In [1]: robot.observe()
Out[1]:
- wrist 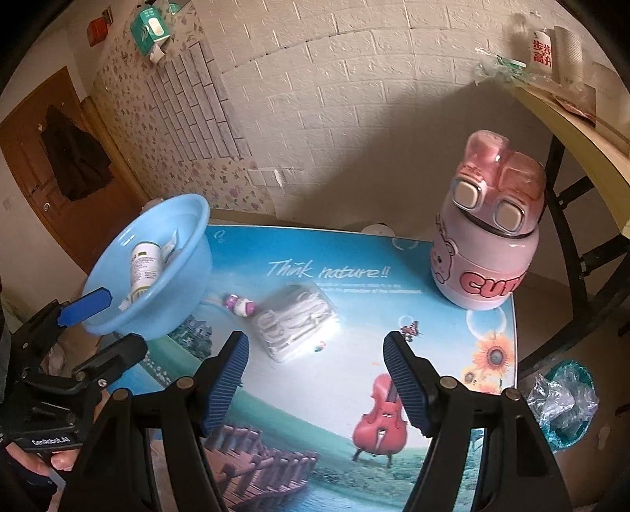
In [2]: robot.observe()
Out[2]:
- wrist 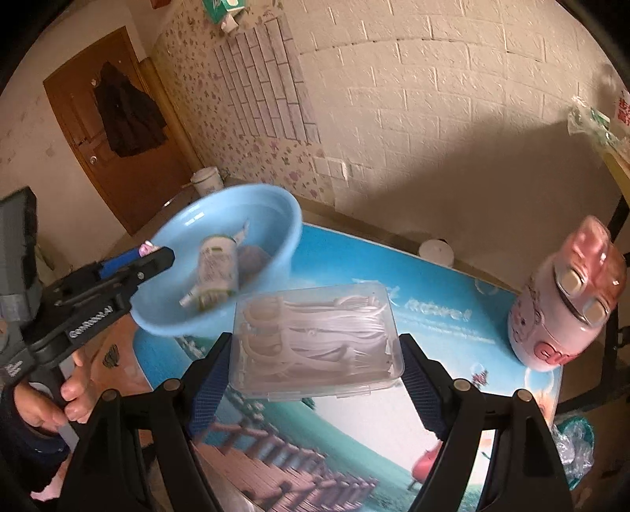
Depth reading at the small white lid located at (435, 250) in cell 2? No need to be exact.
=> From where the picture was taken, the small white lid located at (435, 250) in cell 2 is about 711 mm away.
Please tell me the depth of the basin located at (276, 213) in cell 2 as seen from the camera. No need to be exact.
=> Looking through the camera, the basin located at (276, 213) in cell 2 is about 324 mm away.
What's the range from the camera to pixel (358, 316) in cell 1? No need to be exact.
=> Measured from the camera, pixel (358, 316) in cell 1 is 240 mm away.
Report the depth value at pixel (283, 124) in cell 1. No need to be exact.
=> Measured from the camera, pixel (283, 124) in cell 1 is 735 mm away.
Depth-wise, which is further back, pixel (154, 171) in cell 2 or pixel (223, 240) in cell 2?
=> In terms of distance to the camera, between pixel (154, 171) in cell 2 and pixel (223, 240) in cell 2 the larger belongs to pixel (154, 171) in cell 2.
